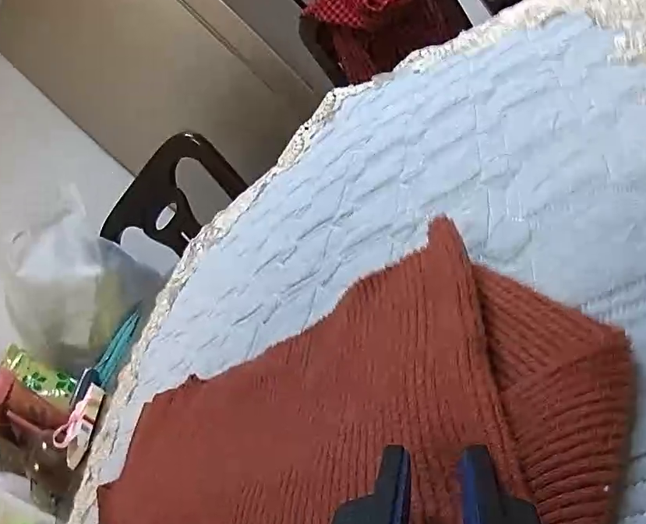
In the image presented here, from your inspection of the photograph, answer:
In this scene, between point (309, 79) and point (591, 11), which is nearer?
point (591, 11)

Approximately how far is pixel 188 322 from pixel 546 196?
1.285 ft

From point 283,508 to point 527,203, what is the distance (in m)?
0.166

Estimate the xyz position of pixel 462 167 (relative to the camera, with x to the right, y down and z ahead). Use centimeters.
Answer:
(7.9, -5.7, 27.1)

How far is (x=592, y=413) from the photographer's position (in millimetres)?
107

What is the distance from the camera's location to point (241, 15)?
1073mm

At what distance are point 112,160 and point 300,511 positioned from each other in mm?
1449

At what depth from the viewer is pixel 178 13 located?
3.502 ft

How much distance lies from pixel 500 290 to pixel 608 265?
40 mm

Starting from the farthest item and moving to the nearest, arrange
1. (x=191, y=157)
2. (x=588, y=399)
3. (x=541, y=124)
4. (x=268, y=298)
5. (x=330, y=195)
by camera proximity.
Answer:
(x=191, y=157)
(x=330, y=195)
(x=268, y=298)
(x=541, y=124)
(x=588, y=399)

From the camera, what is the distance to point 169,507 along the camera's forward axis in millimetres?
237

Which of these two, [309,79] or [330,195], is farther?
[309,79]

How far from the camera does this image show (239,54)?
1.118m

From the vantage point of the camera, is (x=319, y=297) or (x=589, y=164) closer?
(x=589, y=164)

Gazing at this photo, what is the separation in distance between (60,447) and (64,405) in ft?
0.917

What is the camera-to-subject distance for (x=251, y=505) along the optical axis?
0.182 meters

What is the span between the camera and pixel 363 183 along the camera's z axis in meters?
0.367

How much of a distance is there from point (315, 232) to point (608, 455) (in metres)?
0.295

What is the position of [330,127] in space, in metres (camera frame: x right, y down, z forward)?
(0.004, -0.162, 0.565)

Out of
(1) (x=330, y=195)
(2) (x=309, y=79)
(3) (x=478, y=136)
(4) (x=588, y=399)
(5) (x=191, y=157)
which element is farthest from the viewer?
(2) (x=309, y=79)

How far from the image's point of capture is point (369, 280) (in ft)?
0.760

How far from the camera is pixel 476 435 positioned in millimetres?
124

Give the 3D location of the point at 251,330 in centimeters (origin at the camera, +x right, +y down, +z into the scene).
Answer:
(-5.2, 4.7, 34.0)
